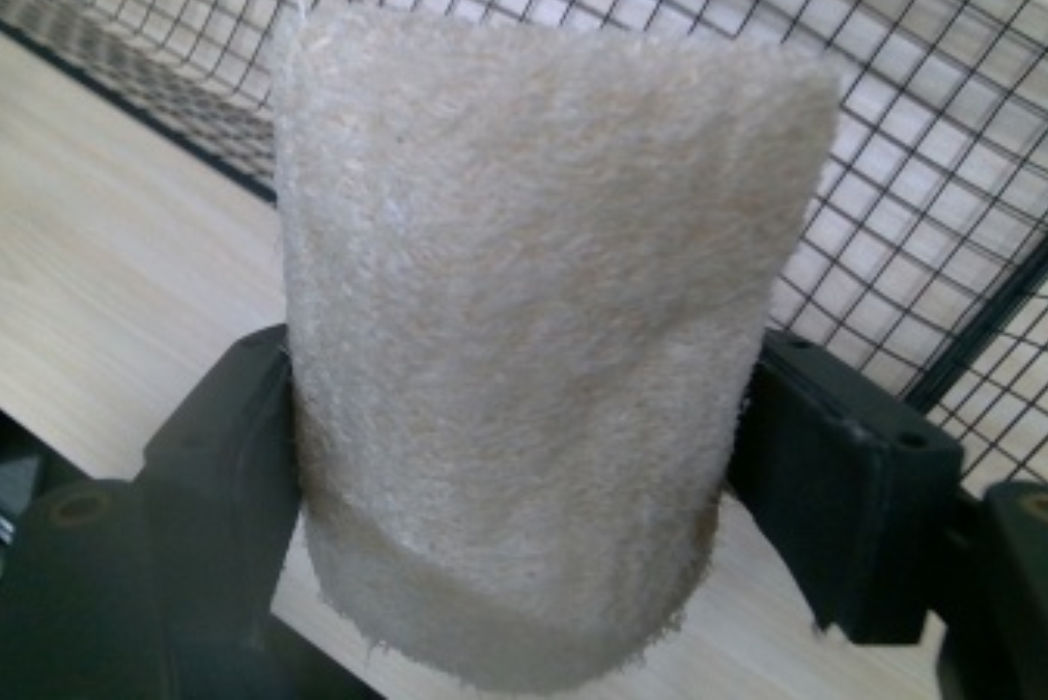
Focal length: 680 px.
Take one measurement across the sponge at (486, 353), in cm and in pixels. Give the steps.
Physical span ≈ 4.8 cm
Edge pixels: (292, 334), (747, 379)
Span in the image = √((747 - 292)² + (379 - 334)²) = 457 px
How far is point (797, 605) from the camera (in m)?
0.237
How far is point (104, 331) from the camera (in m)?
0.311
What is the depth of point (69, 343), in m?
0.318
